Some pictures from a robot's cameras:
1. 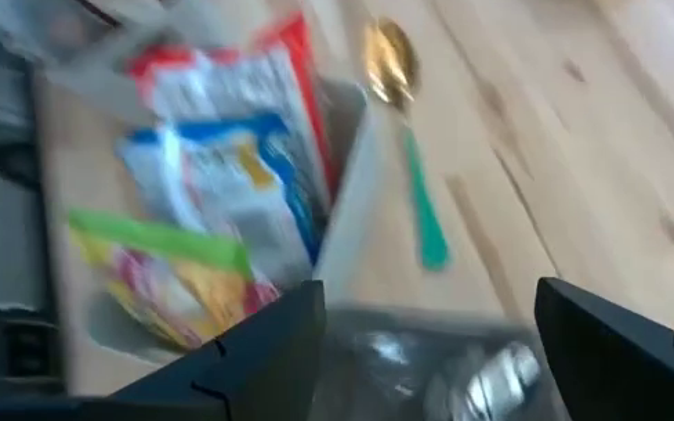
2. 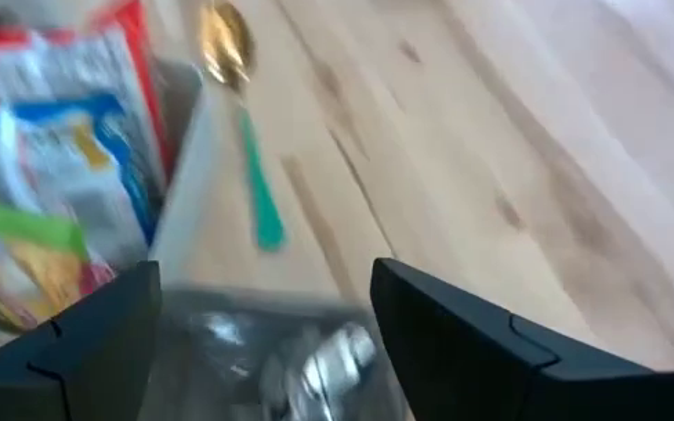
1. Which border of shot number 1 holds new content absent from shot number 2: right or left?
Left
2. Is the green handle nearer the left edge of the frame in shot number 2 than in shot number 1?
Yes
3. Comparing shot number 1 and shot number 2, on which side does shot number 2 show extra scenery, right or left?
Right
